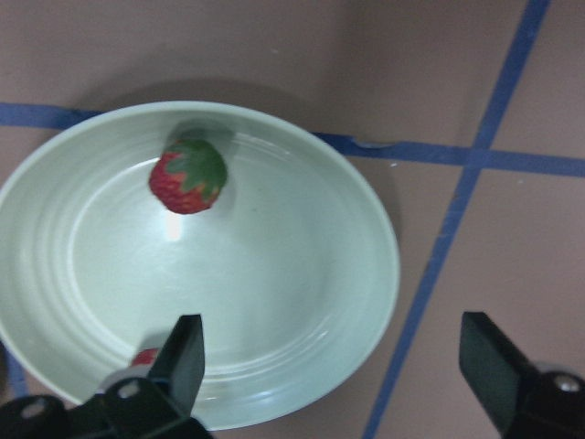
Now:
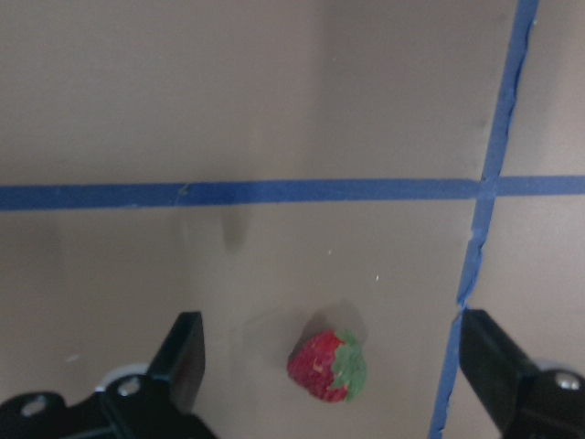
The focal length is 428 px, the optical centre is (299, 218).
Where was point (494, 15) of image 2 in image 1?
out of view
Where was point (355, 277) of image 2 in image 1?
out of view
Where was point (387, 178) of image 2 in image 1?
out of view
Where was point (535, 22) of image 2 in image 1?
out of view
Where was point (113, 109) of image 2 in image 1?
out of view
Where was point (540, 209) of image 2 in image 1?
out of view
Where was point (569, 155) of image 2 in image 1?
out of view
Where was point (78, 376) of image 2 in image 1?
[525, 285]
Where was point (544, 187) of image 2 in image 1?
out of view
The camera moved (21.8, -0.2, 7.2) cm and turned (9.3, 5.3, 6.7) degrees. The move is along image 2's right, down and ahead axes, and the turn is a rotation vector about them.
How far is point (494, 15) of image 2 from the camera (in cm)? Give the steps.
Same point in image 1: out of view, so can't triangulate
Estimated depth: about 17.4 cm
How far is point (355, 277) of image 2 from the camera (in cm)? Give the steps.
Same point in image 1: out of view, so can't triangulate
Estimated depth: about 20.3 cm
